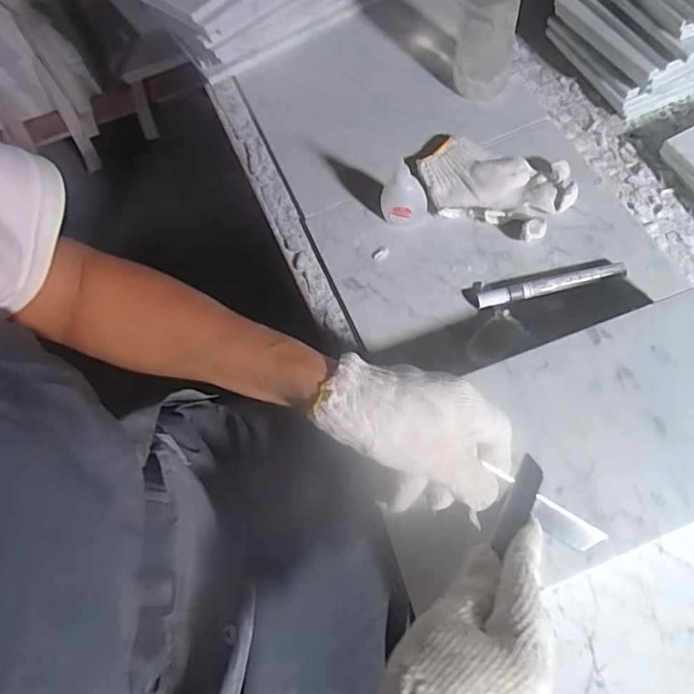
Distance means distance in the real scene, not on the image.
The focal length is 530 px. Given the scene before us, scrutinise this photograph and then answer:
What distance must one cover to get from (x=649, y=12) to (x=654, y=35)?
24 millimetres

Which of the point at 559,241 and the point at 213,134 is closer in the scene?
the point at 559,241

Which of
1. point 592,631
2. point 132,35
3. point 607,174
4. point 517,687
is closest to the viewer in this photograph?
point 517,687

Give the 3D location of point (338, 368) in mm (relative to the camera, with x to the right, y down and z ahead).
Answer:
(-3, 10, 328)

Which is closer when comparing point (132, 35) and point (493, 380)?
point (493, 380)

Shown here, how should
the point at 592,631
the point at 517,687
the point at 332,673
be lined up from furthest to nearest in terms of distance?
the point at 332,673 → the point at 592,631 → the point at 517,687

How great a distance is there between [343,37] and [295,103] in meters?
0.127

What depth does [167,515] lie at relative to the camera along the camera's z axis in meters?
0.410

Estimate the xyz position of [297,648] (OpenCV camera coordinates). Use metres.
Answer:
(-0.034, 0.237, 0.462)

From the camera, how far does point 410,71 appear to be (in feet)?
2.014

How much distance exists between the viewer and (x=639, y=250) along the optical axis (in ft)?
1.592

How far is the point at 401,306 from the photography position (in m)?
0.498

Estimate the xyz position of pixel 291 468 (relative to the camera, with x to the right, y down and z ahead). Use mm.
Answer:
(-47, 109, 522)

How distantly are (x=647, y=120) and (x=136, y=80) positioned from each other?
1501 millimetres

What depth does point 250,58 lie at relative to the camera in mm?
632

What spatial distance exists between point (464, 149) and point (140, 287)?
14.22 inches

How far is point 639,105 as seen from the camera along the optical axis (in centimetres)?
54.2

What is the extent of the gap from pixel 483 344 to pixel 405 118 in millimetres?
293

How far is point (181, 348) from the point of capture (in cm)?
36.5

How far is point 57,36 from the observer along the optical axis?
1422 mm

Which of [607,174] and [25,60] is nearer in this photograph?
[607,174]

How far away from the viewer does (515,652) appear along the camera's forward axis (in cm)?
26.8

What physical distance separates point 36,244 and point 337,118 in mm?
392
